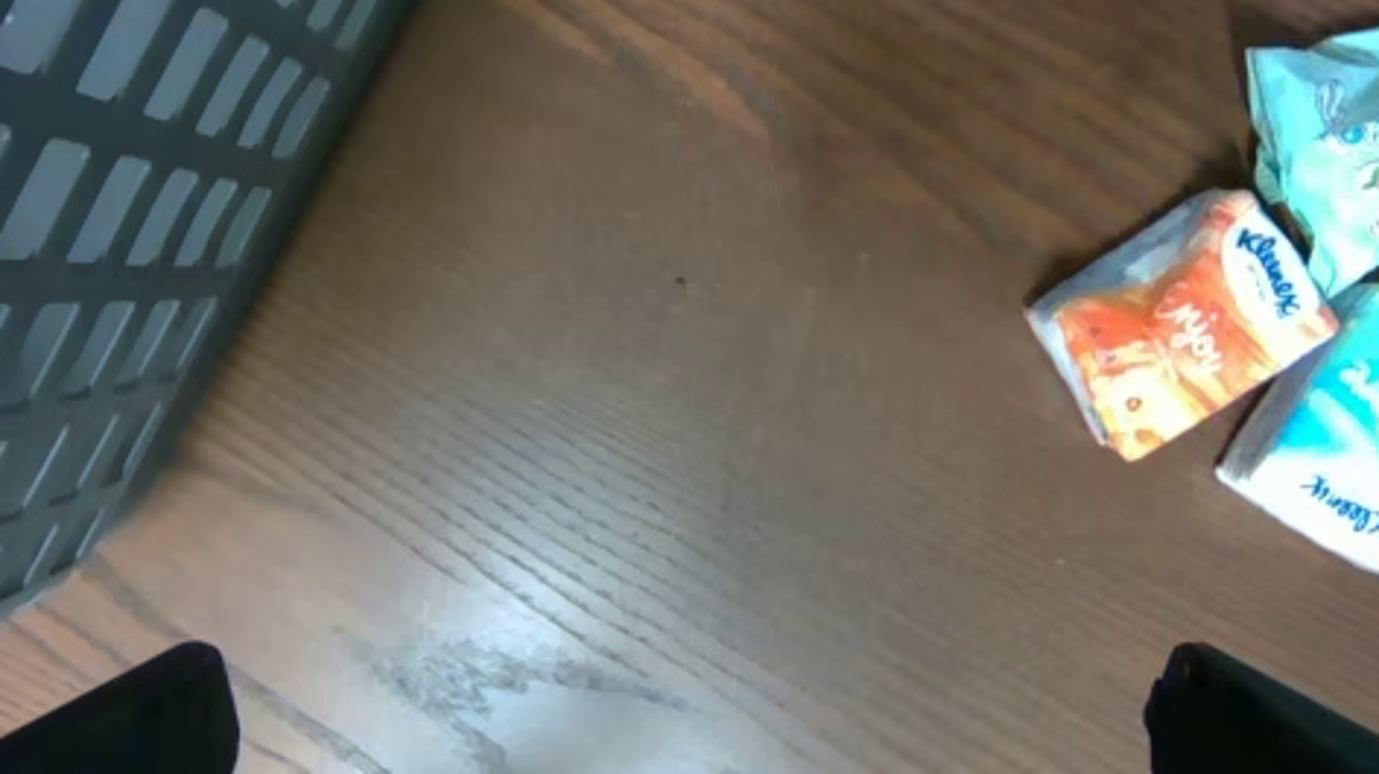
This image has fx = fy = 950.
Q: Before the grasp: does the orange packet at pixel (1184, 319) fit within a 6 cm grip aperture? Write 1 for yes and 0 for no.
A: 0
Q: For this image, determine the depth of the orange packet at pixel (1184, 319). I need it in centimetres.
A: Close to 27.1 cm.
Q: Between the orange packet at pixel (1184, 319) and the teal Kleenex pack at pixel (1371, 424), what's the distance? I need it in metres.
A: The distance is about 0.063 m.
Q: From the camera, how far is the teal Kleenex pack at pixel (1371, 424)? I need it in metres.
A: About 0.272 m.
